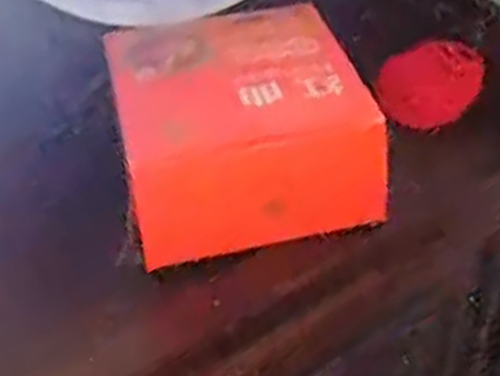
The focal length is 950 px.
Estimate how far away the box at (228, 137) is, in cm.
48.5
